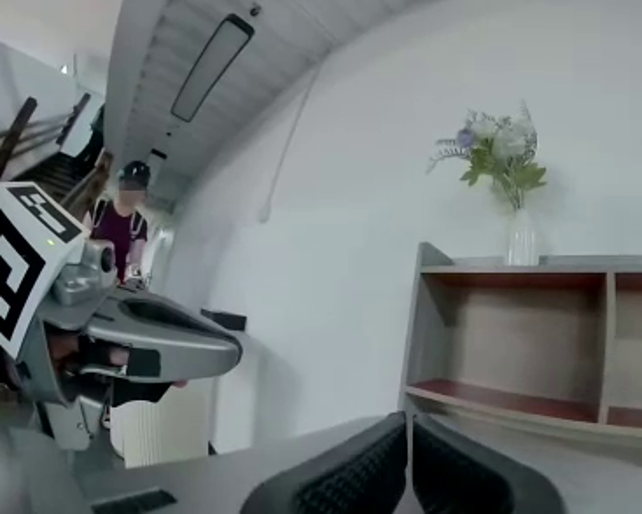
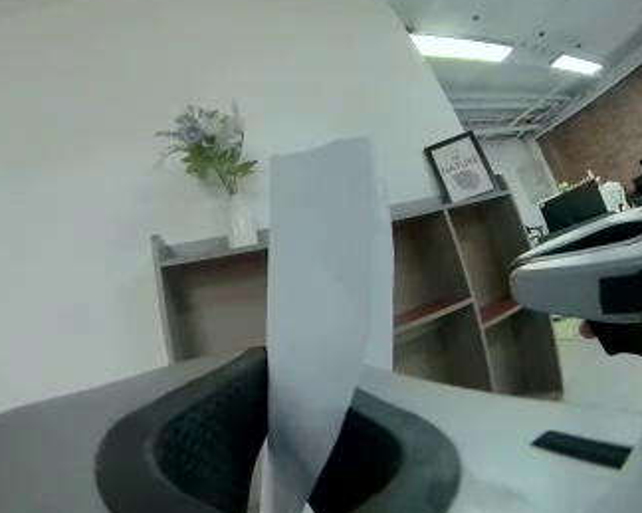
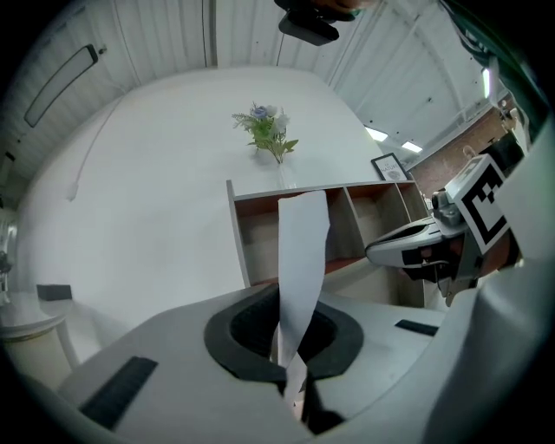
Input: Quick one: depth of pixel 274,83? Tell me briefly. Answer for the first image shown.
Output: 2169 mm or so.
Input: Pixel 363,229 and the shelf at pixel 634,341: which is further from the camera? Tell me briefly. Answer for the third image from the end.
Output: Pixel 363,229 is the more distant one.
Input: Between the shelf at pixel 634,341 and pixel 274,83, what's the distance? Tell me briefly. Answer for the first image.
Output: It's about 2710 mm.
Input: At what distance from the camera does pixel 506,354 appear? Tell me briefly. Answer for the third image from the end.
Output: Around 403 mm.
